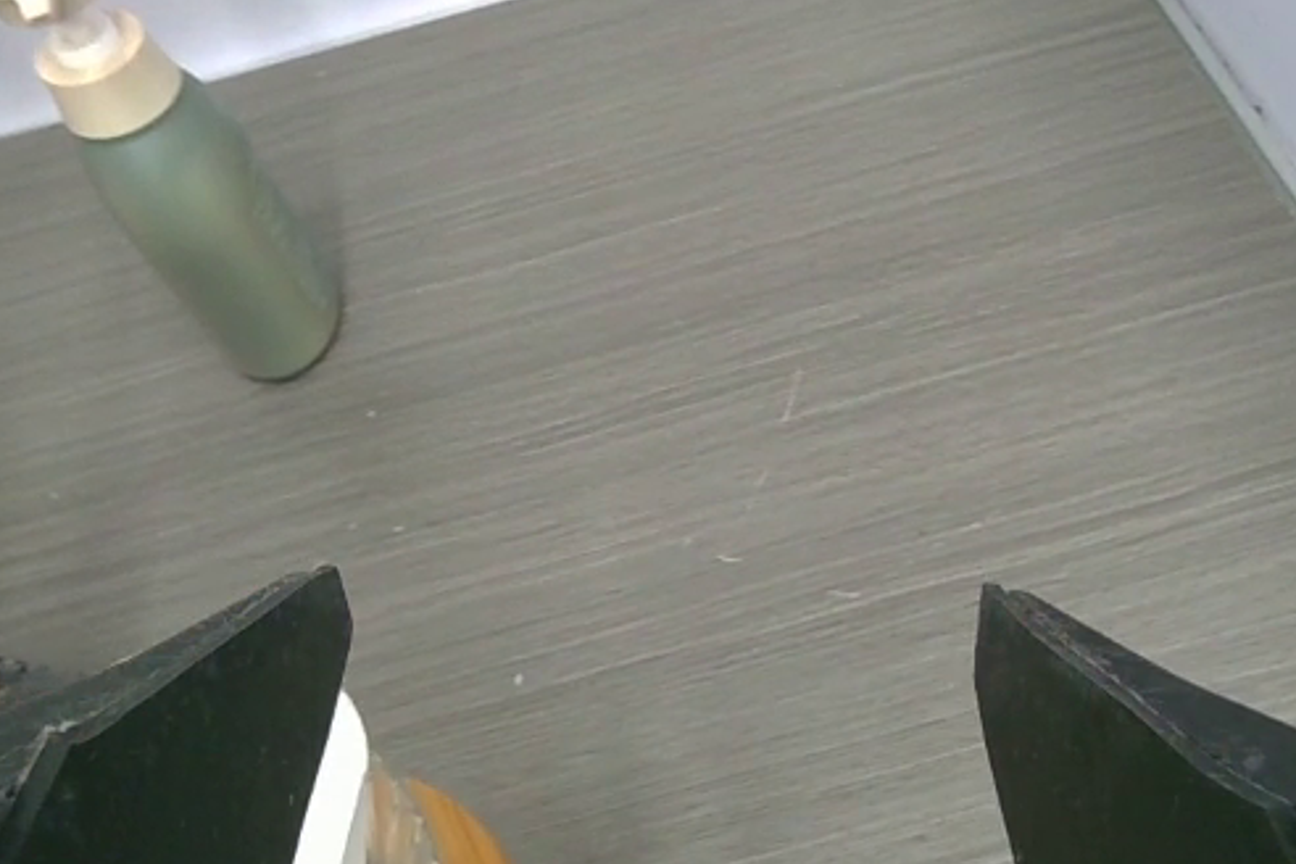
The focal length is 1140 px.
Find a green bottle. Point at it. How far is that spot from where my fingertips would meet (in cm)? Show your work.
Where the fingertips would meet: at (652, 612), depth ≈ 14.9 cm
Green bottle: at (190, 196), depth ≈ 44.7 cm
Ahead = object depth - fingertip depth = 44.7 - 14.9 = 29.8 cm
Right of the fingertips ≈ -18.8 cm
Down from the fingertips ≈ -13.0 cm
Straight-line distance = sqrt(ahead^2 + right^2 + down^2) = sqrt(29.8^2 + (-18.8)^2 + (-13.0)^2) = 37.6 cm
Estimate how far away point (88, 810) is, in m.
0.09
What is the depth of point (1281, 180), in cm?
51.5
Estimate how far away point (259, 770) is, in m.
0.12
